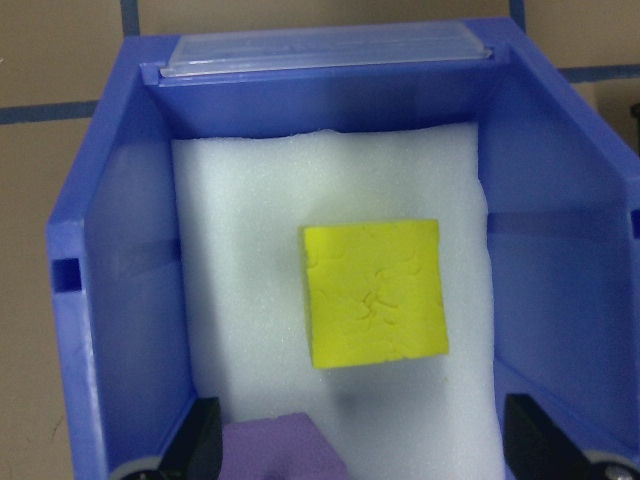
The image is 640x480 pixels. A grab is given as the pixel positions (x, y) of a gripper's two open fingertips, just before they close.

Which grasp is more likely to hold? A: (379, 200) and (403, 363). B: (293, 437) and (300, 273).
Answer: A

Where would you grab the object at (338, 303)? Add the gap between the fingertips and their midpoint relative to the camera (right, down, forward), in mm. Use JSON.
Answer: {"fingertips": [[283, 294], [443, 276]], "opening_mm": 81, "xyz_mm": [21, 22, 231]}

